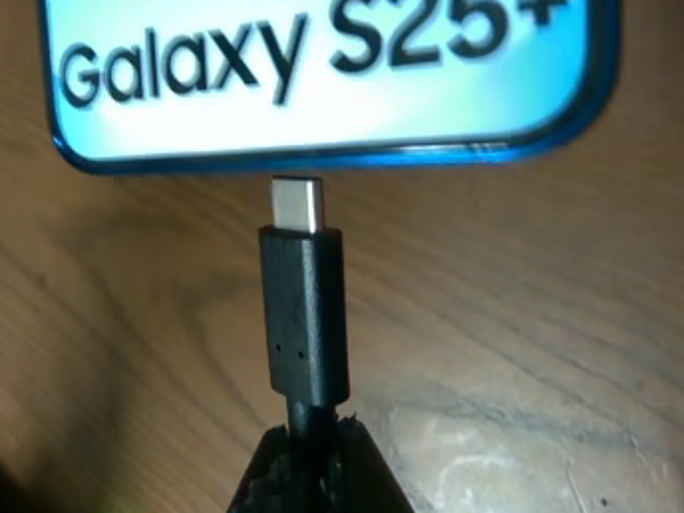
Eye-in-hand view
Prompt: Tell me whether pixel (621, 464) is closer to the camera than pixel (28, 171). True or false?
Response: true

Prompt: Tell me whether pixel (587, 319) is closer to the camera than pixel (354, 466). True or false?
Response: false

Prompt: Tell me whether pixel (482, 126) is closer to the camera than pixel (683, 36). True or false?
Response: true

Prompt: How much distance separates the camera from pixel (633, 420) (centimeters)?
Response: about 22.2 centimetres

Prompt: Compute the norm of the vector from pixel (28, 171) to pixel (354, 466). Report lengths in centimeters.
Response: about 37.5 centimetres

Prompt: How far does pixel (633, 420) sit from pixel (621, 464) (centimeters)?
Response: about 1.5 centimetres

